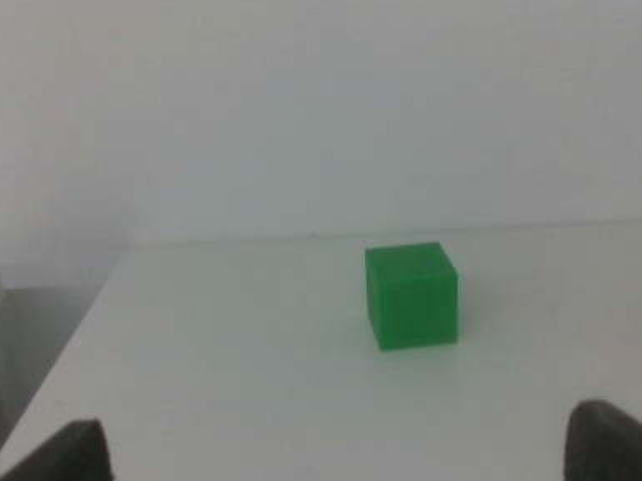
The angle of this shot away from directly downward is 67 degrees.
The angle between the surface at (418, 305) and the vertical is 1 degree.
